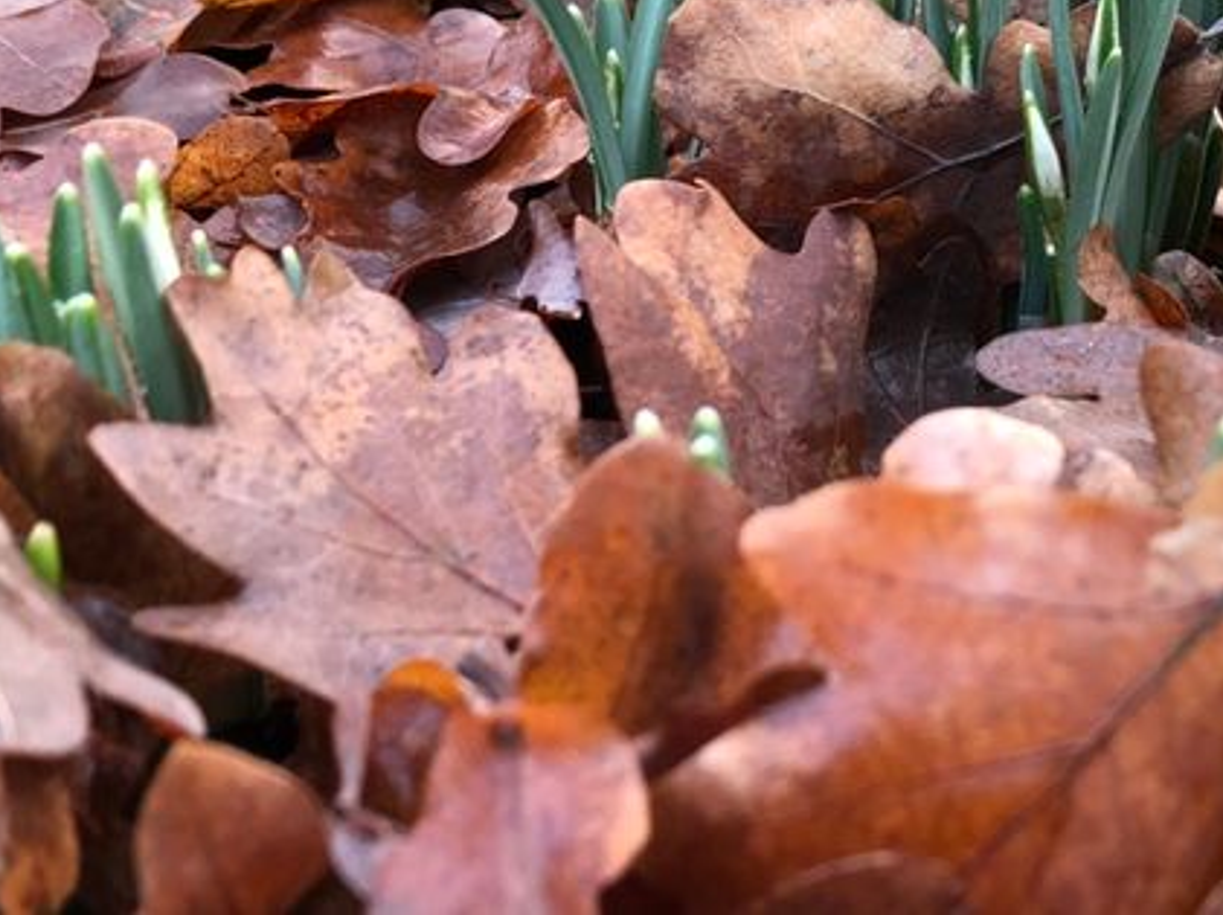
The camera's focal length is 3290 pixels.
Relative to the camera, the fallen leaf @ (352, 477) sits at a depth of 470 millimeters.
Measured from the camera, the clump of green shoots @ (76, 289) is 512 millimeters away.
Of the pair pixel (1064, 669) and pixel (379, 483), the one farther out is pixel (379, 483).
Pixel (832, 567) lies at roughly 401 millimeters from the camera.
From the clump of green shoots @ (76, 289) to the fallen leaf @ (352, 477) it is 71 millimeters.
